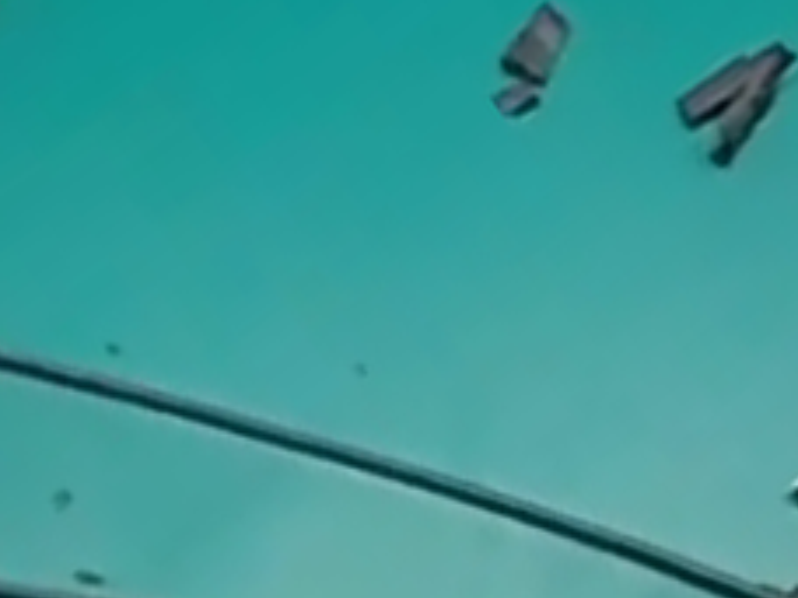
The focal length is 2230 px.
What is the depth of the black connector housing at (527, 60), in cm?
53.6
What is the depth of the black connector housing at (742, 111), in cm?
53.2
